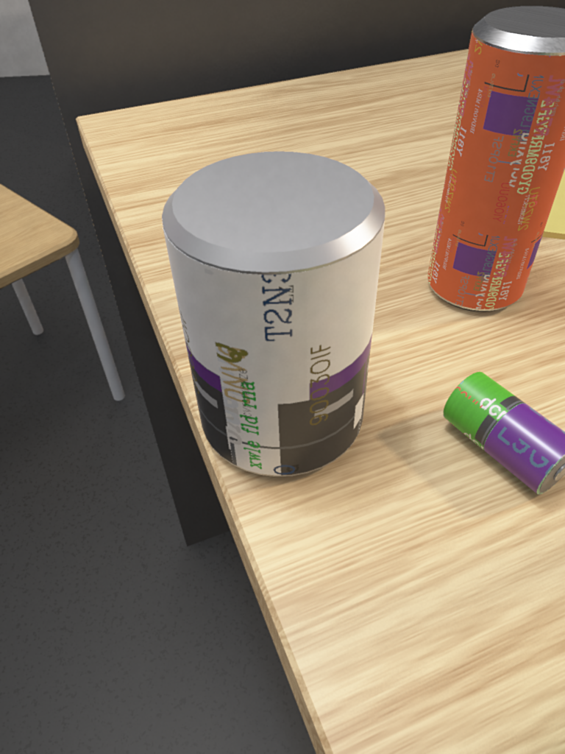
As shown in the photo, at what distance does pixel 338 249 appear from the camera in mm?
172

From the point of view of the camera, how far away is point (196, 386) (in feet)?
0.757

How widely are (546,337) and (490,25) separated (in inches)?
5.85

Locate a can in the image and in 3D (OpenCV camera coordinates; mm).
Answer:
[276, 304], at (-2, -22, 177)

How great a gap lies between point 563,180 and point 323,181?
29.1 centimetres

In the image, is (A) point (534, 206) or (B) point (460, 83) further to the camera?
(B) point (460, 83)

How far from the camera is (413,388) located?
279 mm

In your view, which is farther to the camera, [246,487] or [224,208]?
[246,487]

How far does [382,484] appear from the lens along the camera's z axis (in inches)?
9.51

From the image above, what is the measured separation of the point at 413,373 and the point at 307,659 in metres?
0.144

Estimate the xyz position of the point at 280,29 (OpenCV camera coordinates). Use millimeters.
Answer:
(-2, -351, 588)

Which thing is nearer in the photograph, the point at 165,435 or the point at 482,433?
the point at 482,433

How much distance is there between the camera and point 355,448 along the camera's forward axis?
0.255 meters

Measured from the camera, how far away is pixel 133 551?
45.81 inches

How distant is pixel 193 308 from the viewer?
0.193 m

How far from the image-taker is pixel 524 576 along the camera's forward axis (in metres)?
0.212

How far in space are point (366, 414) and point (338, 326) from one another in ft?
0.284

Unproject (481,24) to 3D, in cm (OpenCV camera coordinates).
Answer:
(8.2, -14.6, 24.1)
